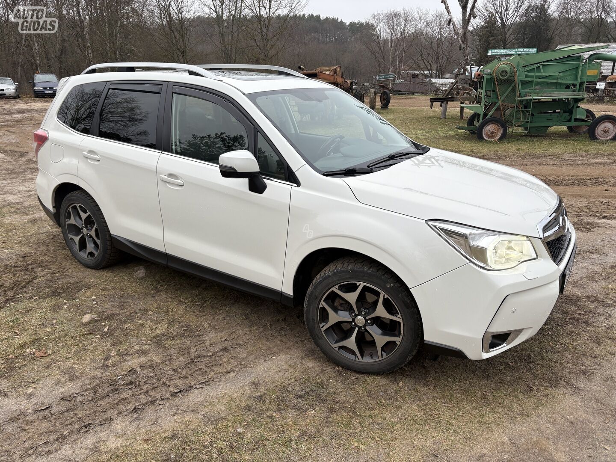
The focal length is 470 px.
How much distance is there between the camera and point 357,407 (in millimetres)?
2770

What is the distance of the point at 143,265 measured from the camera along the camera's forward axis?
4.80 metres

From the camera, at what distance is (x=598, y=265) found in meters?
4.70

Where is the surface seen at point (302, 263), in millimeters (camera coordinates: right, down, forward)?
(-36, 216, 3148)

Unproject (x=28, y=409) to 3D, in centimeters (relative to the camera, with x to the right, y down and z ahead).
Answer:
(-164, 105, 276)

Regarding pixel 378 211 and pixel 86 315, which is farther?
pixel 86 315

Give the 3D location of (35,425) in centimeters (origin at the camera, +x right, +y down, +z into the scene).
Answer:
(-152, 109, 263)

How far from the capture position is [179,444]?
250cm

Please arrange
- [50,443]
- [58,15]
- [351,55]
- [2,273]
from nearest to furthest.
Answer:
[50,443] < [2,273] < [58,15] < [351,55]

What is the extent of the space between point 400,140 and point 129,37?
36.3 metres

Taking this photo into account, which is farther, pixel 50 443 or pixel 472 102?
pixel 472 102

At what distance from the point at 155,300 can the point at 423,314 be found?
245cm

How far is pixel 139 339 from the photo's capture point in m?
3.51

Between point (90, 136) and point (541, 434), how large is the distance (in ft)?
13.5

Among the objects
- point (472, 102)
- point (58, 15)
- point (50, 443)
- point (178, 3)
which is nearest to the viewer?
point (50, 443)

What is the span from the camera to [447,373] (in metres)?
3.11

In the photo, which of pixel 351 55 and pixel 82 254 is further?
pixel 351 55

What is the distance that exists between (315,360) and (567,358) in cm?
172

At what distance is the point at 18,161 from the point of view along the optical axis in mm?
10719

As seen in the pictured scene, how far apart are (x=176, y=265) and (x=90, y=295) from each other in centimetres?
95

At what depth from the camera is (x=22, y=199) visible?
7309 mm

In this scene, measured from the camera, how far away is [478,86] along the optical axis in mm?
14844

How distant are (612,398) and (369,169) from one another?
6.61ft
